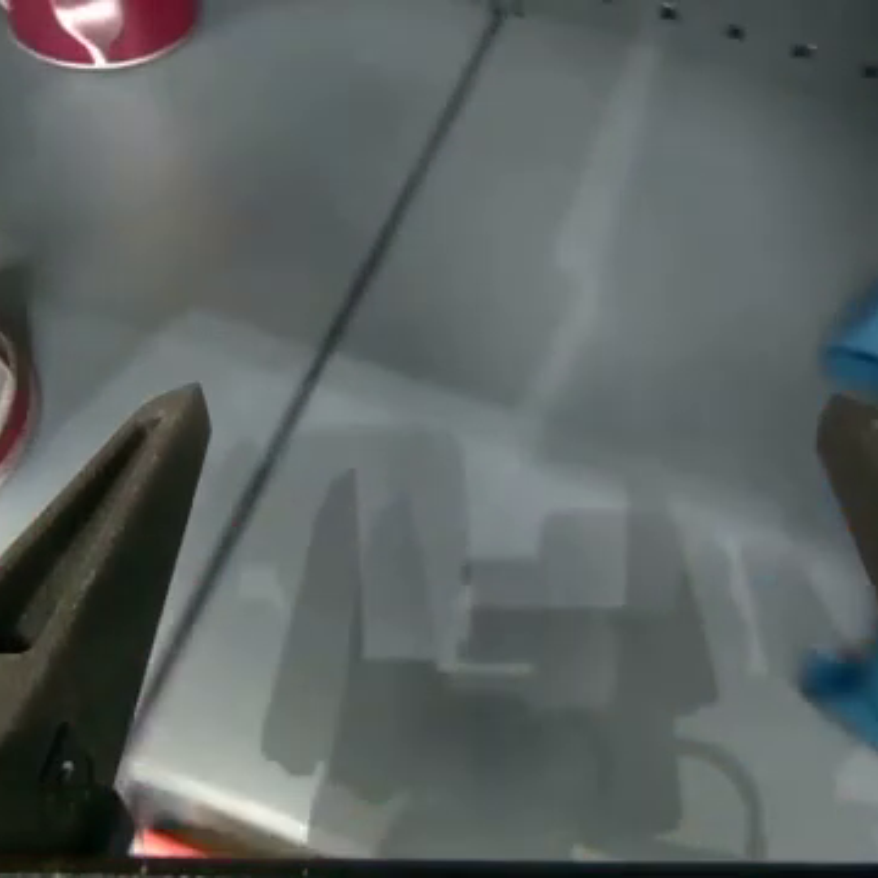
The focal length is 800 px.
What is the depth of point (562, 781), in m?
0.188
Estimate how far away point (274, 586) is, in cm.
20.4
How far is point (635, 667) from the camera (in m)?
0.203
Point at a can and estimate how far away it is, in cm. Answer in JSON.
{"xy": [89, 35], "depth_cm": 27.4}
